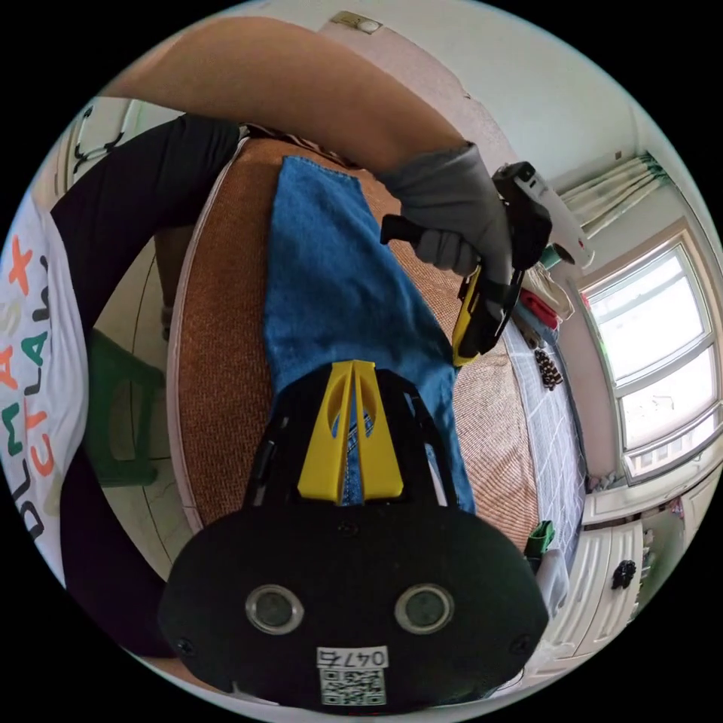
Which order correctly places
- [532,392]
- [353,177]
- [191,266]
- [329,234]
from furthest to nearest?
[532,392] → [353,177] → [329,234] → [191,266]

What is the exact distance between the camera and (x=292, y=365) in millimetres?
247

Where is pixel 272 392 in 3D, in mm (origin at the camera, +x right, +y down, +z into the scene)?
(-109, 29, 237)

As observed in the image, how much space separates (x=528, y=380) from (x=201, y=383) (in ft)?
3.910

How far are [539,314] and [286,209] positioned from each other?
1231mm

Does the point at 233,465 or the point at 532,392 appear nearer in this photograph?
the point at 233,465

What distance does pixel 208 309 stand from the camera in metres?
0.229

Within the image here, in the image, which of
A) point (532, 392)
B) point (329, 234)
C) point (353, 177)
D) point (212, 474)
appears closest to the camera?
point (212, 474)

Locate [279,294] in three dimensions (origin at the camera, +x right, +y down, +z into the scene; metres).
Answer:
(-0.119, -0.103, 0.275)

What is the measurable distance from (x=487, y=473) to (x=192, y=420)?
2.017ft

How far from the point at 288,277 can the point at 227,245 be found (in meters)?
0.119

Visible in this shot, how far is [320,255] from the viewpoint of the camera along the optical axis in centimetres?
32.7

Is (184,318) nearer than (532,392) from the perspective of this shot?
Yes

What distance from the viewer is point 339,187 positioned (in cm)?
43.1

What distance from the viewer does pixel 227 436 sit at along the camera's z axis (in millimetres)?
204

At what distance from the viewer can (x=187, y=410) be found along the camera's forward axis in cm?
19.1

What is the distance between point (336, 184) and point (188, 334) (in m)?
0.504

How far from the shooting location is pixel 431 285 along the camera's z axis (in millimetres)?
541

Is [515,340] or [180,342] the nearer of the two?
[180,342]

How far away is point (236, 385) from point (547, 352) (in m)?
1.615

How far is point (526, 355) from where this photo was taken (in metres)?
0.963

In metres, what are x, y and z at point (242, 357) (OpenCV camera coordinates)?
(-0.150, -0.012, 0.236)

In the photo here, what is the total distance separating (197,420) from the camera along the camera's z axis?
0.193 metres
